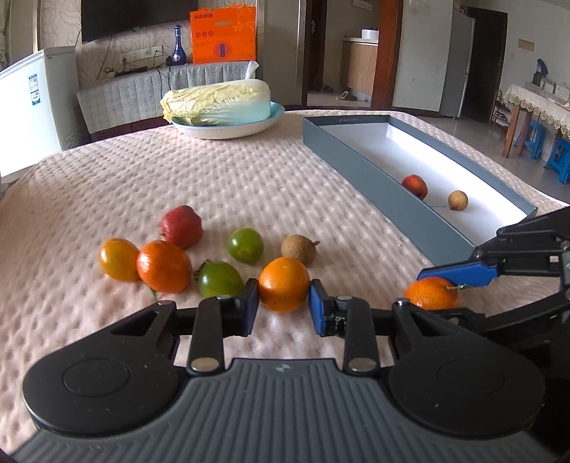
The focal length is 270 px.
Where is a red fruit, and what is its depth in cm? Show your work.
Position in the image: (181, 224)
Endpoints: (170, 210), (193, 245)
Size in the image = sqrt((193 - 170)^2 + (245 - 210)^2) = 42 px
Physical size ≈ 3.3 cm
Distance = focal length * physical size / size in the image = 270 * 3.3 / 42 = 21.2 cm
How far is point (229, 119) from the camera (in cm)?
41.6
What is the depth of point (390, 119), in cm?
41.8
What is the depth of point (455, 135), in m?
2.208
